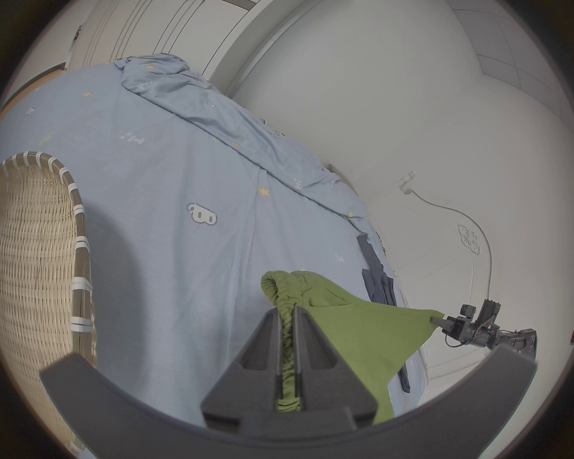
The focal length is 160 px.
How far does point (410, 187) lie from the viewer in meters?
1.041

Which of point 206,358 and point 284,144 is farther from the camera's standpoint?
point 284,144

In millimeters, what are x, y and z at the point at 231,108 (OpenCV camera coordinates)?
(-195, -427, 440)

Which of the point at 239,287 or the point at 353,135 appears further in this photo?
the point at 353,135

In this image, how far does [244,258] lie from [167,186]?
177 mm

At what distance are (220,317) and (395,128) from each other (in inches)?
77.42

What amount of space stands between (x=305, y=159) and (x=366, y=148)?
121.0cm

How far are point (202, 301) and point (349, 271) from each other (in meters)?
0.435

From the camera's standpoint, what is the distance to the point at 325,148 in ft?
4.697

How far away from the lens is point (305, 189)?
21.49 inches

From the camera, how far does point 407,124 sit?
1.158 metres

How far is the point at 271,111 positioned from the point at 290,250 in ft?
4.479

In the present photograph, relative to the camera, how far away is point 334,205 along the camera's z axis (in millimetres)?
660

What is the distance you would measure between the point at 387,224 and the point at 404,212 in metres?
0.164

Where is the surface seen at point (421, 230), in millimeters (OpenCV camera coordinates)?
(930, 3, 866)

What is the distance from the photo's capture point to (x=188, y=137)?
30.3 cm

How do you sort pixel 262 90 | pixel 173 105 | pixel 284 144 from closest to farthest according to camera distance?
pixel 173 105, pixel 284 144, pixel 262 90

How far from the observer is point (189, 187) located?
24.0 cm

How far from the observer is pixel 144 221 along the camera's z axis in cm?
15.9

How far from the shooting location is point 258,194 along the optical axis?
1.210 feet

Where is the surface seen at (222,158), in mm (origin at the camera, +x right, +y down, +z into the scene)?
(-162, -180, 351)

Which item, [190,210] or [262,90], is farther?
[262,90]

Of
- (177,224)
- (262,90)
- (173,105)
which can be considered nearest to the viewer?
(177,224)
